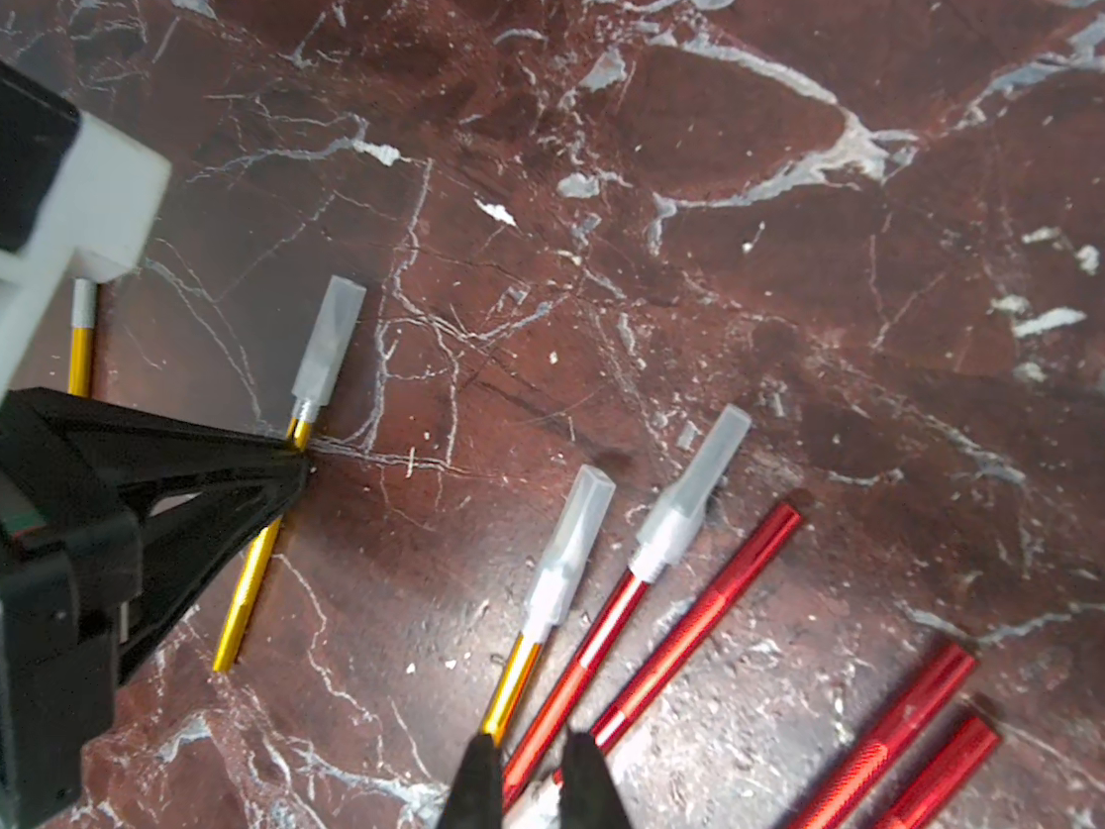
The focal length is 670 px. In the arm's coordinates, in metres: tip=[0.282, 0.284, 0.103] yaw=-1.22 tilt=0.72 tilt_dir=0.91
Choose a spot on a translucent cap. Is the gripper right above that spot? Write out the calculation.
Translucent cap: at (670, 529)
Going straight down, the gripper lands at: (667, 638)
Error right in the image ≈ 0.002 m
Error up in the image ≈ 0.027 m
Image right, in the arm's axes = (cos(yaw), sin(yaw)) = (cos(-1.22), sin(-1.22)) = (0.344, -0.939)
Image up, in the arm's axes = (-sin(yaw), cos(yaw)) = (0.939, 0.344)
Move = error right × image right + error up × image up = 0.002 × (0.344, -0.939) + 0.027 × (0.939, 0.344) = (0.026, 0.007) m
Goal = tip + move = (0.282, 0.284) + (0.026, 0.007) = (0.308, 0.291) m
Length of the move = √(0.026² + 0.007²) = 0.027 m
Lined up (within 0.02 m)? 0.027 ≥ 0.02, so no
